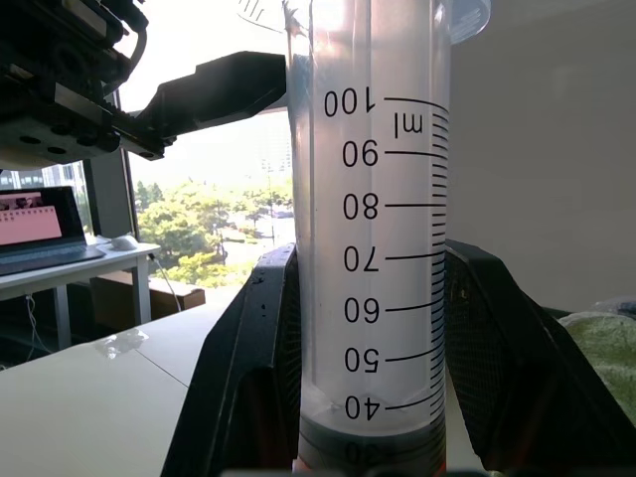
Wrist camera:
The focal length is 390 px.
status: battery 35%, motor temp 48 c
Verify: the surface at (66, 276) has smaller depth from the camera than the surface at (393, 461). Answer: Nope
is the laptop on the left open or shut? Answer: open, with its screen on
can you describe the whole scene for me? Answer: a black gripper is holding a clear cylinder with black markings up close, above a white table. to the left there's another piece of black robot hardware and a desk with some electronics on it. big windows behind show green trees in bright daylight, and there's a plain grey wall on the right.
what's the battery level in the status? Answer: 35%
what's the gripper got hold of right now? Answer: it's holding a clear plastic syringe with black markings between its black fingers.
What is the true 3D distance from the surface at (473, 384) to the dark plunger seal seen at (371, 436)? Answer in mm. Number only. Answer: 23
